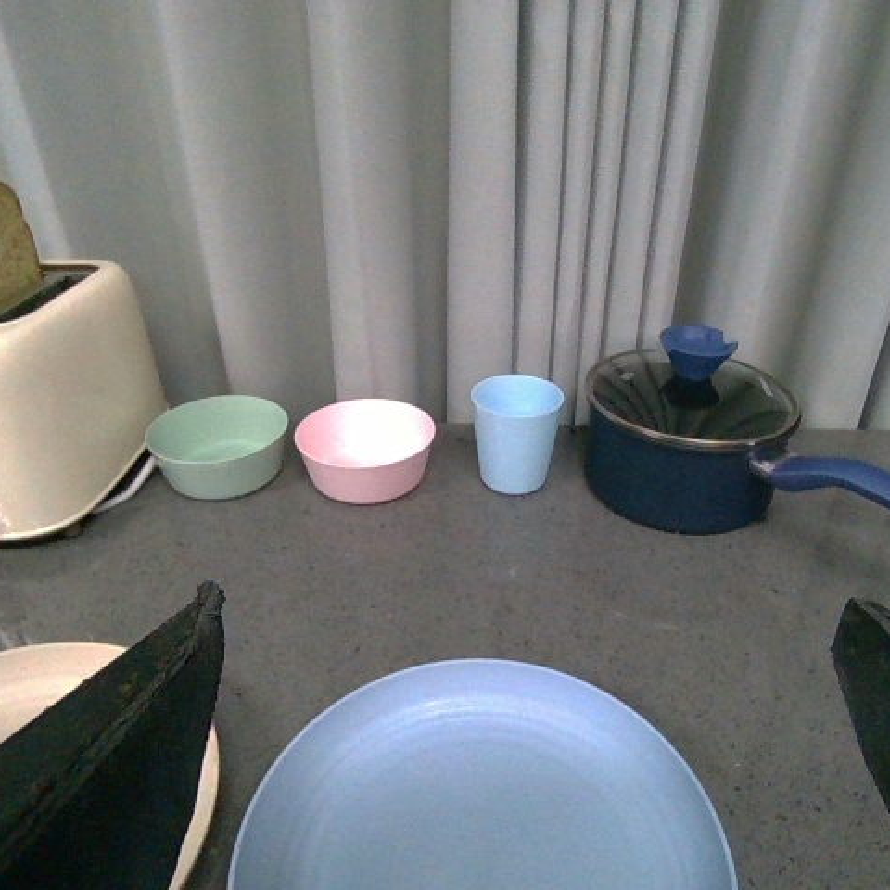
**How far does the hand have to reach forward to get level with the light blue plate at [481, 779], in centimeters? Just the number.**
17.3

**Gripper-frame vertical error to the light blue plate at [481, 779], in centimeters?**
down by 27.2

